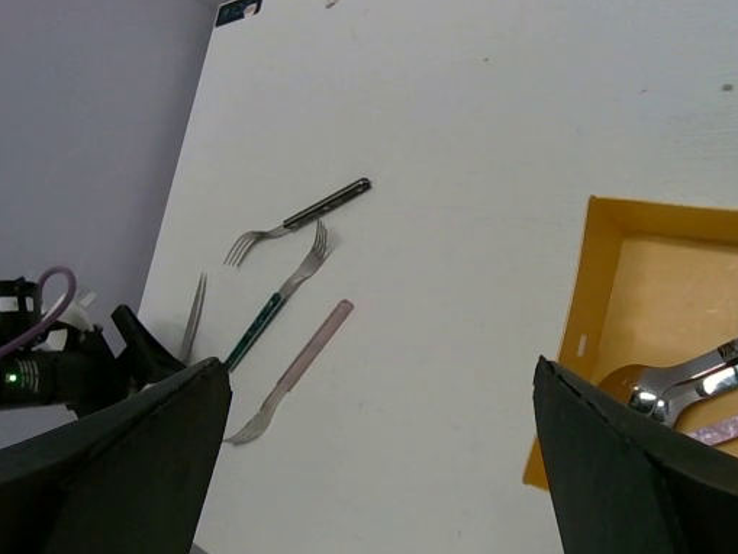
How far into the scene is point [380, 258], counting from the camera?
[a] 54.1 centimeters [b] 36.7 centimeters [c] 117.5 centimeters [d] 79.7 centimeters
[a]
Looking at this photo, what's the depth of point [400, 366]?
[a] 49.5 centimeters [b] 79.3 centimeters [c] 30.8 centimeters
[a]
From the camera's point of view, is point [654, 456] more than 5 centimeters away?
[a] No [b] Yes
[b]
